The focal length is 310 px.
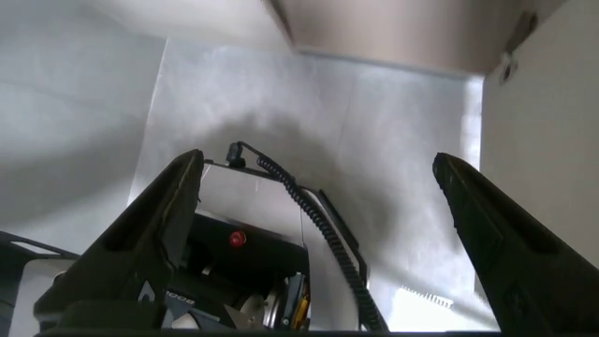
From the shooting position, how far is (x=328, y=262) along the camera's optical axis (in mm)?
529

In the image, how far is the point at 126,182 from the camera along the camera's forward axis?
89.7cm

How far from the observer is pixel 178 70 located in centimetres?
89.3

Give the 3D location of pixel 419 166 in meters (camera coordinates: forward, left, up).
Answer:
(0.749, -0.300, 0.002)

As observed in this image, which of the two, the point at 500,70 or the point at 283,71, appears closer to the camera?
the point at 500,70

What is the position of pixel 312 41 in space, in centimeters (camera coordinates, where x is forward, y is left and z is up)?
(66.8, -3.1, 27.4)

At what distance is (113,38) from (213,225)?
1.762 feet

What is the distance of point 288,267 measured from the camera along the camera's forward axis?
0.563m

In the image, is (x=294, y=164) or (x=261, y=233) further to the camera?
(x=294, y=164)

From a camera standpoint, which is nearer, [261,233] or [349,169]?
[261,233]

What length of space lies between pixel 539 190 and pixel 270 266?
0.431 m

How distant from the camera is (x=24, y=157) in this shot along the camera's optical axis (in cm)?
61.8

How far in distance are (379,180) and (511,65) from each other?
1.221 ft

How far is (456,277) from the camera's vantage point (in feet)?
2.363

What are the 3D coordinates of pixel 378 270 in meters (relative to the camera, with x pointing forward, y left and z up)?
(0.762, -0.202, -0.259)

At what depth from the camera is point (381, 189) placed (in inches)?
30.14

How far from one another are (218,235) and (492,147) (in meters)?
0.523

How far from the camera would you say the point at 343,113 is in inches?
31.27

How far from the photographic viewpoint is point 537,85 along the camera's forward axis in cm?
38.3

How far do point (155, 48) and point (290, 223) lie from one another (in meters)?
0.676

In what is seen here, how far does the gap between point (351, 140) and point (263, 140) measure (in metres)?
0.237
